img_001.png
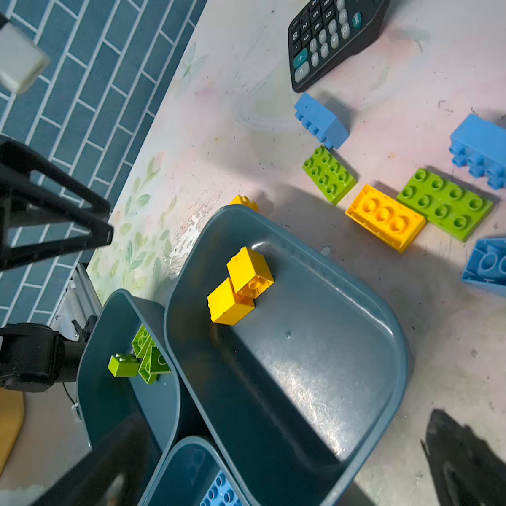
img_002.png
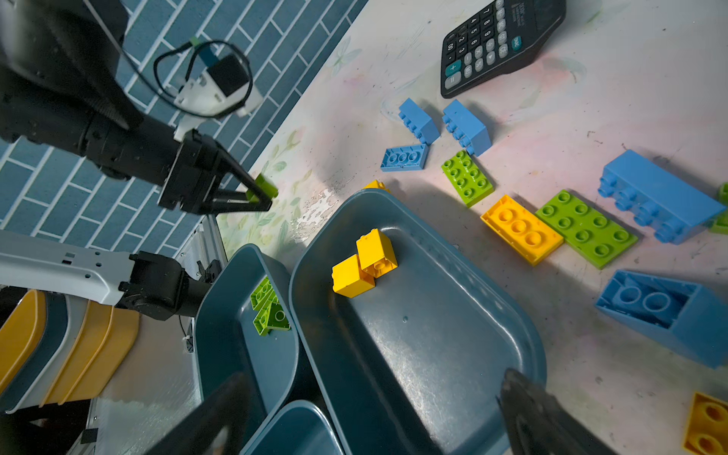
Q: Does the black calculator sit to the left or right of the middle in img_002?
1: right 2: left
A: 1: right
